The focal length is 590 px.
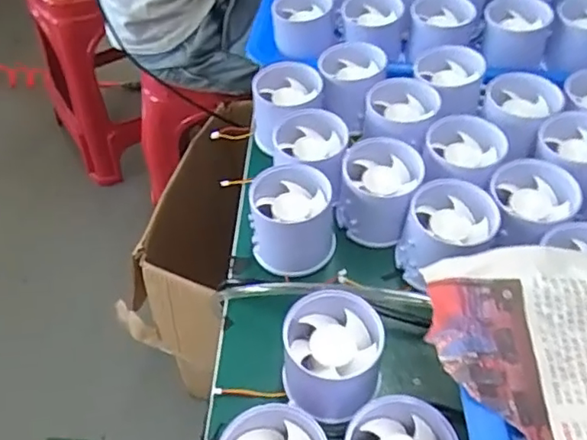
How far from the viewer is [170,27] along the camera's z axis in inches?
34.57

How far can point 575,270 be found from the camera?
10.41 inches

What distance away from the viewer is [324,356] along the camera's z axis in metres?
0.310

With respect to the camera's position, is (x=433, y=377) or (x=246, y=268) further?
(x=246, y=268)

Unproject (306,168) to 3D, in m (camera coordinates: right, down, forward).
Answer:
(0.008, -0.033, 0.381)

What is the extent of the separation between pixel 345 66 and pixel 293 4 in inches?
3.44

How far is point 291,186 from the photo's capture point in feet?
1.285

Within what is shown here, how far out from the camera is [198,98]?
3.263 feet

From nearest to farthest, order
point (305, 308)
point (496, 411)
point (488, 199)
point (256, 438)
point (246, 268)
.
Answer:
point (496, 411)
point (256, 438)
point (305, 308)
point (488, 199)
point (246, 268)

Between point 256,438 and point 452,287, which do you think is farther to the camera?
point 256,438

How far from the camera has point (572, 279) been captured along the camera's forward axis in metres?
0.261

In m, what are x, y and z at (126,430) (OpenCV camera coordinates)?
(-0.298, 0.375, 1.053)

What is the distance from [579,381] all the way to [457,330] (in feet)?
0.172

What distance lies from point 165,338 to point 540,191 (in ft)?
2.129

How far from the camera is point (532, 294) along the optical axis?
25.9cm

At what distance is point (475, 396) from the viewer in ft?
0.759

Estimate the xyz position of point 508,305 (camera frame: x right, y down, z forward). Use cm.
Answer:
(9.4, 3.7, 25.8)

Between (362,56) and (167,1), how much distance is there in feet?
1.568

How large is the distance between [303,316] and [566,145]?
0.718ft

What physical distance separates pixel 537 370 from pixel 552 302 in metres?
0.032

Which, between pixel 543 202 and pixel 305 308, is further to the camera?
pixel 543 202

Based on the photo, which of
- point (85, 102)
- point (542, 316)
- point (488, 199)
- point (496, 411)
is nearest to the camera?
point (496, 411)

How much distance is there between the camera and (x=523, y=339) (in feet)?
0.822
